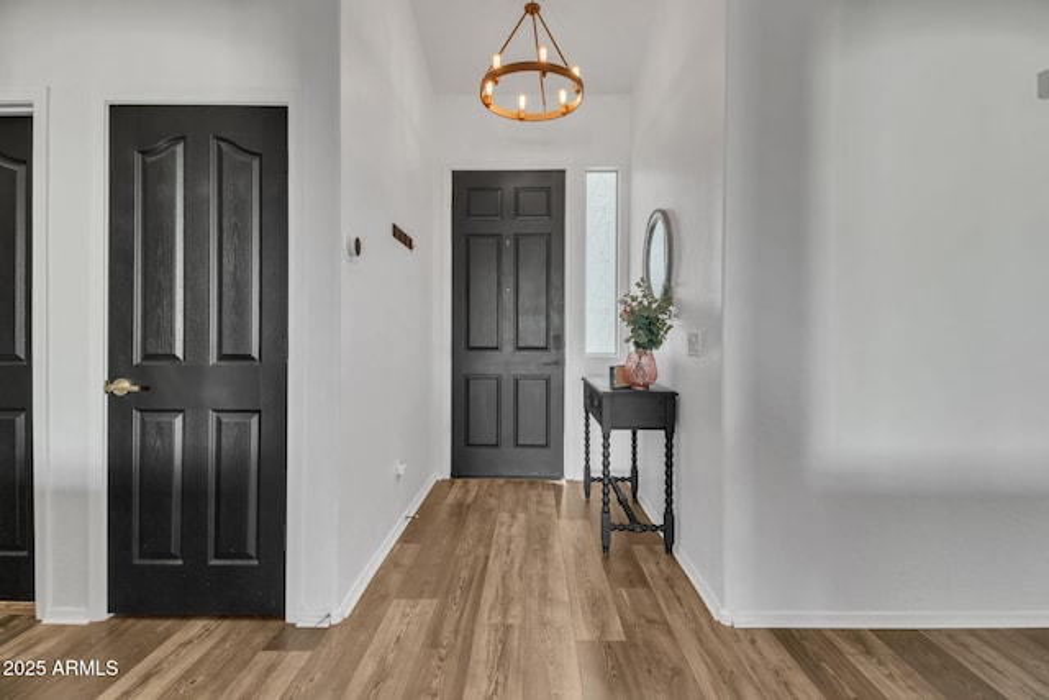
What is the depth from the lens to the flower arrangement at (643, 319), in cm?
296.3
